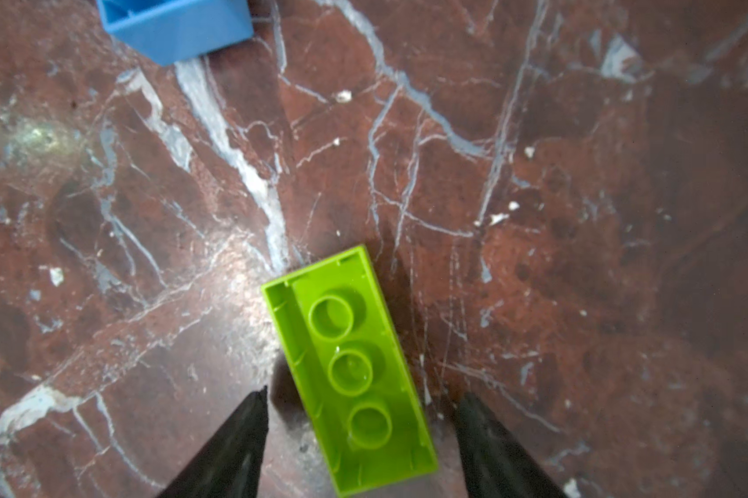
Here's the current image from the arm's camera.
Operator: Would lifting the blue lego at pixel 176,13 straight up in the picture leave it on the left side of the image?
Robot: Yes.
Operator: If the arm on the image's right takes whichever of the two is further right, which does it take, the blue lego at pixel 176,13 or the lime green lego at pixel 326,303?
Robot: The lime green lego.
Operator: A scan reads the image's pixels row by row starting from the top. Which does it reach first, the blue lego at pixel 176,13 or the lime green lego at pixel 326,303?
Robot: The blue lego.
